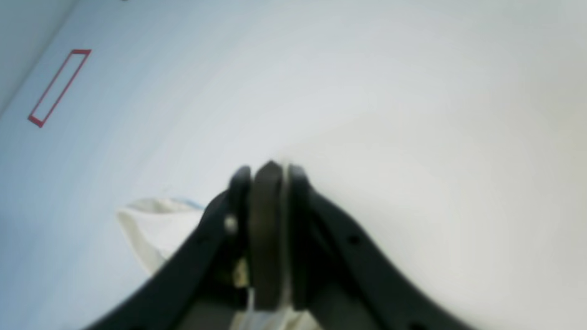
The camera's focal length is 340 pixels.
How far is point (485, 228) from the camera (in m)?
0.202
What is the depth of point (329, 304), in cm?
8.7
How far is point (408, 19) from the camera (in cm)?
29.2
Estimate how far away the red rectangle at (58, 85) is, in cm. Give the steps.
Actual size: about 16.6 cm
Opposite edges: (34, 123), (82, 49)
Size in pixels = sqrt((82 - 34)^2 + (123 - 49)^2) = 88 px
Depth = focal length * actual size / size in pixels = 340 * 16.6 / 88 = 64.1 cm
